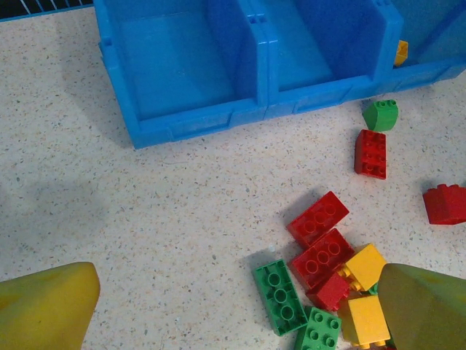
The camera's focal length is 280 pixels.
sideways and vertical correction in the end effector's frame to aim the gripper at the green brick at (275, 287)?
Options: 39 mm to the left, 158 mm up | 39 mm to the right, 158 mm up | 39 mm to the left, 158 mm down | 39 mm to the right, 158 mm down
39 mm to the right, 158 mm down
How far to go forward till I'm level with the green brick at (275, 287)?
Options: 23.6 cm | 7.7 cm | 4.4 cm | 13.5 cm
13.5 cm
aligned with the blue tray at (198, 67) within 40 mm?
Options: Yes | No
No
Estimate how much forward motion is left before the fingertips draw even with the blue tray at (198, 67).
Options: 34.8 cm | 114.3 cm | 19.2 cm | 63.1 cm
34.8 cm
